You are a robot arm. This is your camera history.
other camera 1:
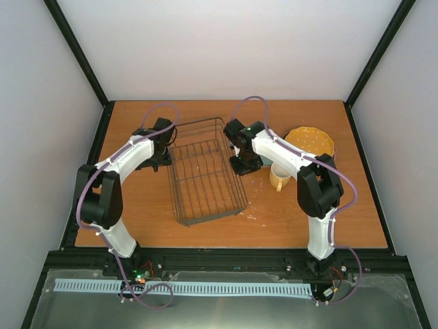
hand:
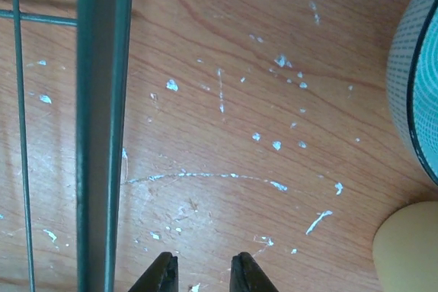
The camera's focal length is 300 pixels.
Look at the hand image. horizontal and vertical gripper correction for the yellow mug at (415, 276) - right: 10 centimetres, then down: 4 centimetres
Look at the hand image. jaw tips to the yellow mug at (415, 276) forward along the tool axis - 3 centimetres
